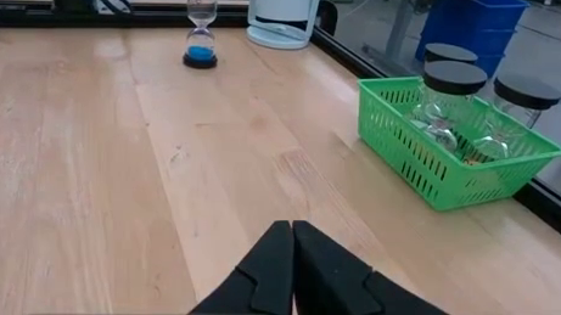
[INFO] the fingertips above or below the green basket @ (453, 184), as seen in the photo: Below.
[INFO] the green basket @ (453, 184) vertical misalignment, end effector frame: 0.062 meters down.
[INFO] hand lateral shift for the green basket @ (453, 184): 0.143 meters to the right.
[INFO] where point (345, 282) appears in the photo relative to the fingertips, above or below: Below.
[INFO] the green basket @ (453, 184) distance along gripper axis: 0.184 meters.
